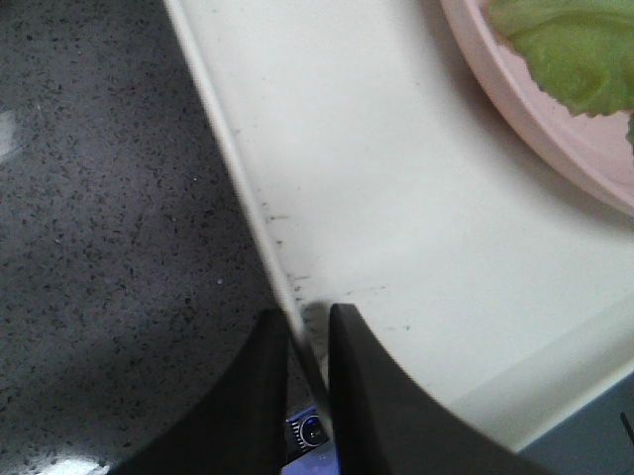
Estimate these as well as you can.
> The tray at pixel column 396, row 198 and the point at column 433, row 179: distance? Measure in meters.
~0.013 m
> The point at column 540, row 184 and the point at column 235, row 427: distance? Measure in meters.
~0.127 m
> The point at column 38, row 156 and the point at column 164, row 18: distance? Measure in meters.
~0.089 m
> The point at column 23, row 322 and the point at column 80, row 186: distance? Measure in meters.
~0.059 m
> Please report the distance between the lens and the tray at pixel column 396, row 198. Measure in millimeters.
~139 mm
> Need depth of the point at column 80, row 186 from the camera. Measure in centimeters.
~20.8 cm
